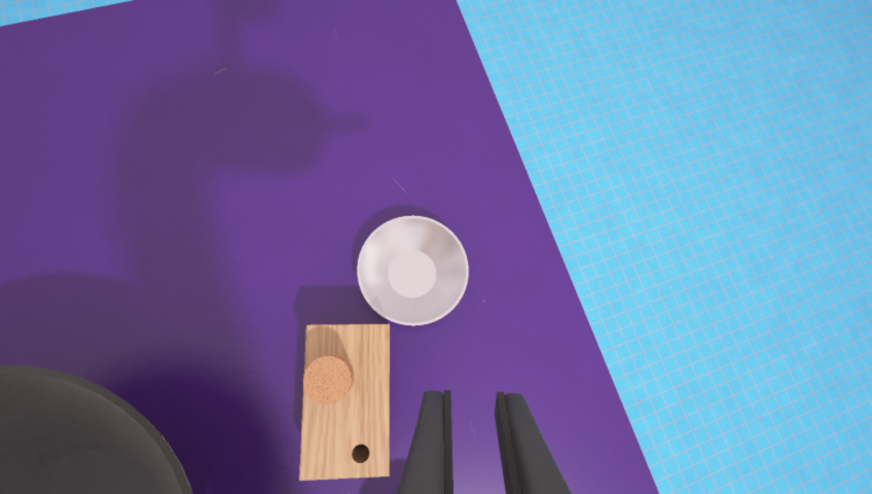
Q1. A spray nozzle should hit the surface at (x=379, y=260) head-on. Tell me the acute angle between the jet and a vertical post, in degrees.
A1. 41

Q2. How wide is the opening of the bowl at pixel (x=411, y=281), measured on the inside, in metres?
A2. 0.088

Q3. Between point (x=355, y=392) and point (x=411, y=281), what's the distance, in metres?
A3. 0.110

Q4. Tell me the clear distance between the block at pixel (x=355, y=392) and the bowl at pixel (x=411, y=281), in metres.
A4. 0.004

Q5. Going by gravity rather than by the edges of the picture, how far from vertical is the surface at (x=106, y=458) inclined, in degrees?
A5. 90

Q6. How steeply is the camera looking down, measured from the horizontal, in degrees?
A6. 75

